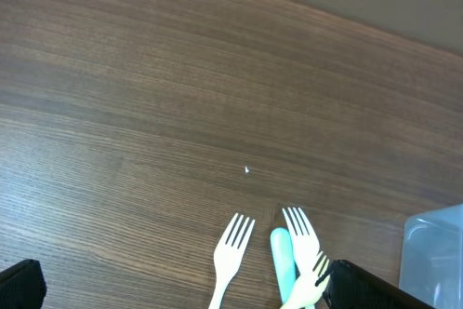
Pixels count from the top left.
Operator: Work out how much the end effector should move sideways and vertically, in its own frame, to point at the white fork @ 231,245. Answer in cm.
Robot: 4.3 cm right; 12.3 cm down.
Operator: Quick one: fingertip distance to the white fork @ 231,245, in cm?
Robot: About 20.5 cm.
